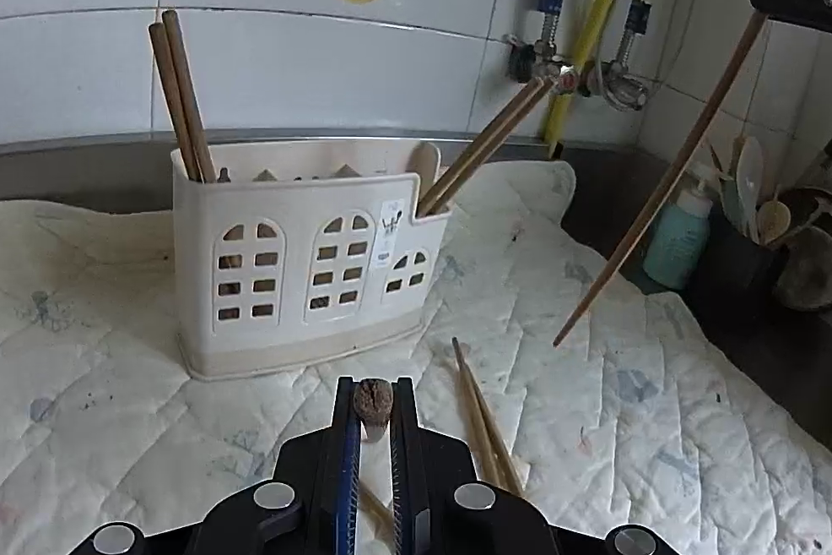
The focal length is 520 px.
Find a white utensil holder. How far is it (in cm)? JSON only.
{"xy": [290, 274], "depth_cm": 32.1}
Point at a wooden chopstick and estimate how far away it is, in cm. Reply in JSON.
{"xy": [169, 18], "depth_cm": 19.3}
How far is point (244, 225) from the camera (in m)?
0.29
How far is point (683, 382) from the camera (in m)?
0.41
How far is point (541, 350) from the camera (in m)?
0.42
